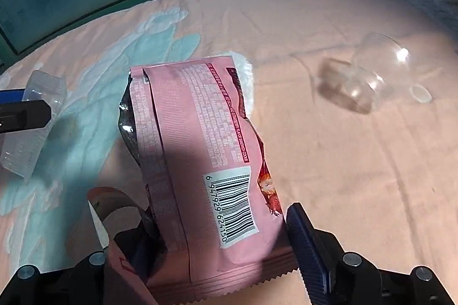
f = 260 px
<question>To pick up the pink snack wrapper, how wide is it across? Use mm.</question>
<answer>~52 mm</answer>
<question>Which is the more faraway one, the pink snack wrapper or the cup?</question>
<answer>the cup</answer>
